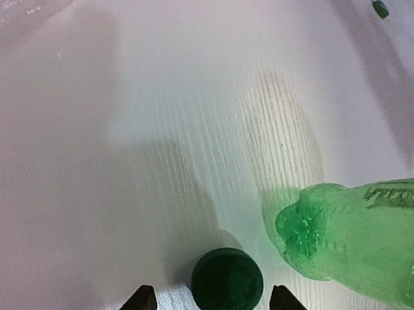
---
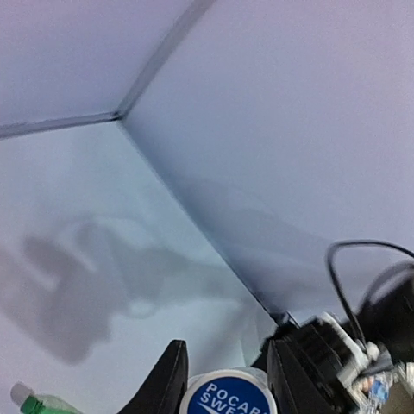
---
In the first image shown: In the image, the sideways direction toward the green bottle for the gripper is right.
